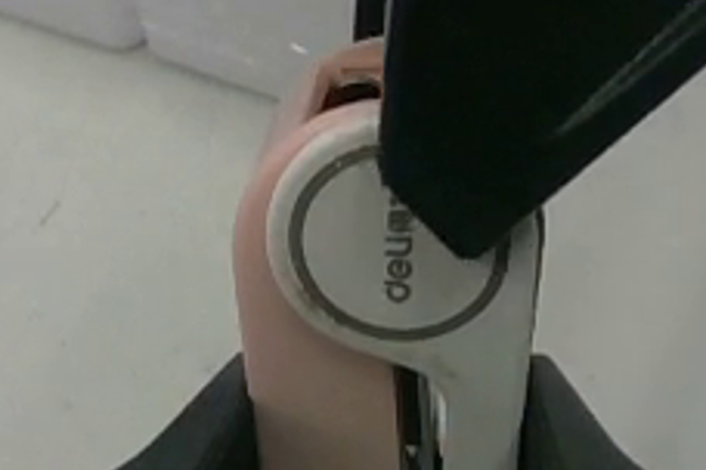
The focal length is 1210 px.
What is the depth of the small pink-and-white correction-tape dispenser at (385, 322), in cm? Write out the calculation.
True size ≈ 2.9 cm
Endpoints: (238, 310), (532, 334)
Size in pixels = √((532 - 238)² + (334 - 310)²) = 295 px
Depth = focal length × true size / size in pixels = 1210 × 2.9 / 295 = 11.9 cm
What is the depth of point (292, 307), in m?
0.116
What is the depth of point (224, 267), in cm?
37.3
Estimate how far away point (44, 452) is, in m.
0.339
